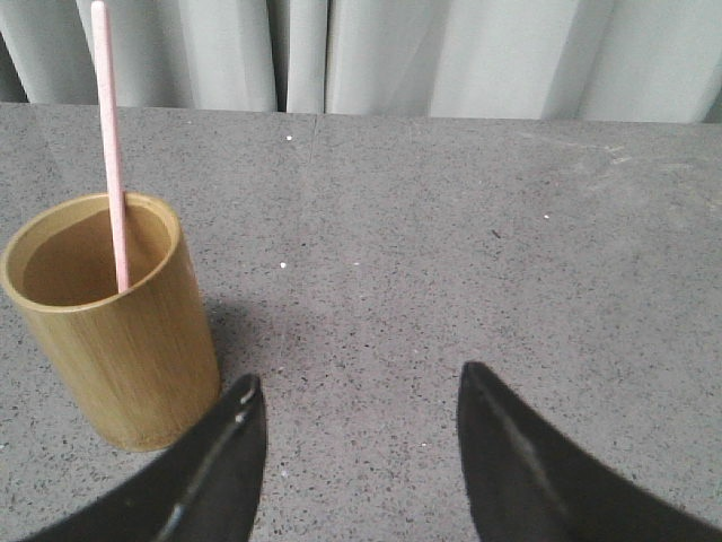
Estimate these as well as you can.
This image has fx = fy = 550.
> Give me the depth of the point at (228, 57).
I'd say 22.3 in.
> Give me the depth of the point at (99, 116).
I'd say 23.1 in.
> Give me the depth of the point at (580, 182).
I'd say 20.7 in.
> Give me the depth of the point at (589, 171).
I'd say 21.1 in.
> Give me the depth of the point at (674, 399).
I'd say 14.1 in.
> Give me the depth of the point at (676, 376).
I'd say 14.6 in.
